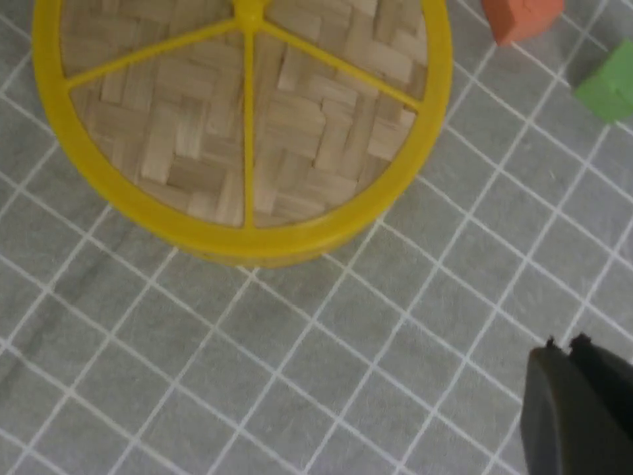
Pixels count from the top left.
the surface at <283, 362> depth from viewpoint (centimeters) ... 39
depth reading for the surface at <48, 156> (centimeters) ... 40
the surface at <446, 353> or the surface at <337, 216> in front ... surface at <337, 216>
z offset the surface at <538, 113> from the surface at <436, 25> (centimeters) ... 9
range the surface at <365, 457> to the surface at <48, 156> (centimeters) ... 28
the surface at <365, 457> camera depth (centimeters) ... 38
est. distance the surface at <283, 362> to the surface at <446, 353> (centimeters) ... 11
